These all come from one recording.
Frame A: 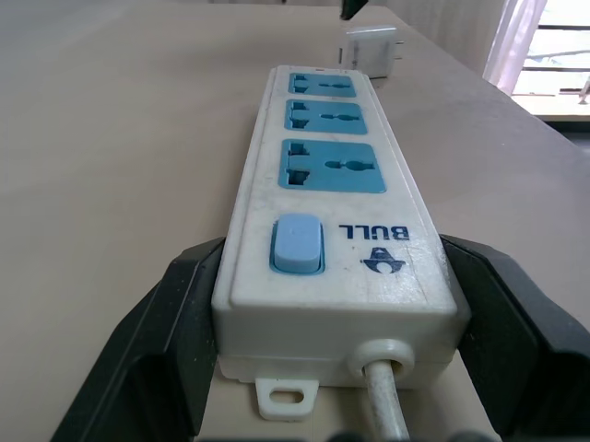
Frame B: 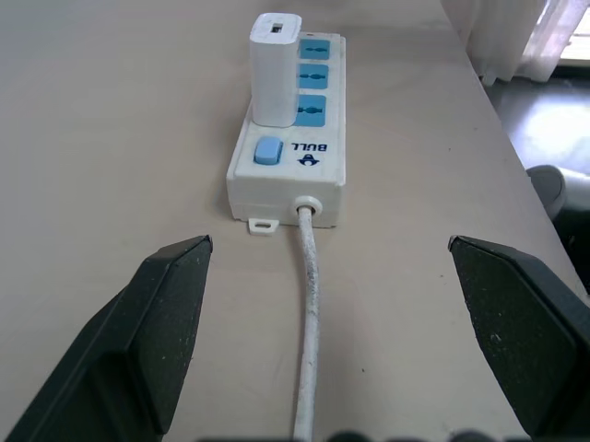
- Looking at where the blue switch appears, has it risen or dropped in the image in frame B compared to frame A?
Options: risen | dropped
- risen
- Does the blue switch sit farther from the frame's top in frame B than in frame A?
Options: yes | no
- no
